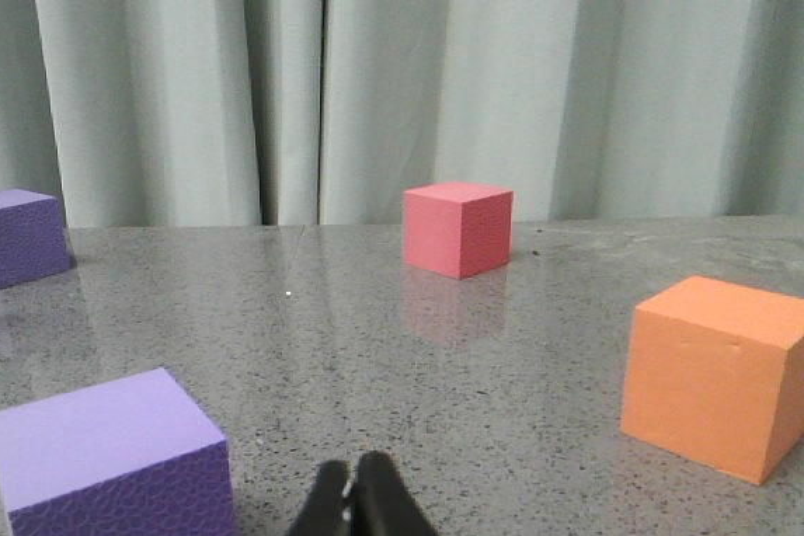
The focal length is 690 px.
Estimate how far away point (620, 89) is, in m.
0.693
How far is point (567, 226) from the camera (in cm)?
66.4
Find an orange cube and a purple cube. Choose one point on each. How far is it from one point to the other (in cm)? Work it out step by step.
Orange cube: pixel (709, 373), depth ≈ 28.1 cm
Purple cube: pixel (114, 510), depth ≈ 19.5 cm
Difference across the image ≈ 21.3 cm
Depth difference = 28.1 - 19.5 = 8.6 cm
Total distance = √(difference across the image² + depth difference²) = √(21.3² + 8.6²) = 23.0 cm
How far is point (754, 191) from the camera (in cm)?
72.4
